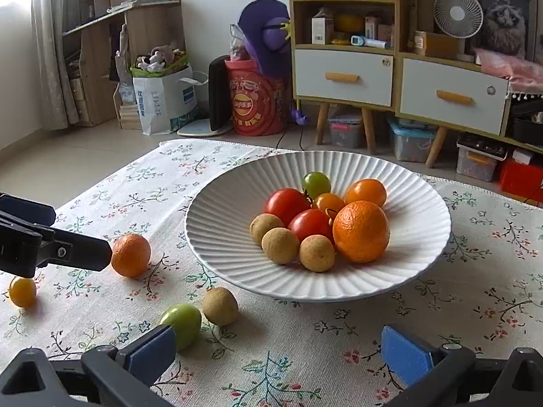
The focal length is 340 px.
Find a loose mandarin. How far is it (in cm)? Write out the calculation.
Position in the image: (131, 255)
Edge pixels: (128, 278), (134, 233)
Span in pixels = √((134 - 128)² + (278 - 233)²) = 45 px
Physical span ≈ 3.7 cm
Depth = focal length × physical span / span in pixels = 340 × 3.7 / 45 = 28.0 cm
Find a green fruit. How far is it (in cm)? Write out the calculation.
Position in the image: (182, 320)
Edge pixels: (172, 305), (195, 341)
Span in pixels = √((195 - 172)² + (341 - 305)²) = 43 px
Physical span ≈ 2.7 cm
Depth = focal length × physical span / span in pixels = 340 × 2.7 / 43 = 21.3 cm
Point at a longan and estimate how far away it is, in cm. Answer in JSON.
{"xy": [220, 305], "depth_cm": 21.6}
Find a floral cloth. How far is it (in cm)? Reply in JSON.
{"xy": [532, 286], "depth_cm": 23.3}
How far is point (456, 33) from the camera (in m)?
0.86
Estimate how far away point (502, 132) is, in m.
0.88
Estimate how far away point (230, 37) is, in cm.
138.9
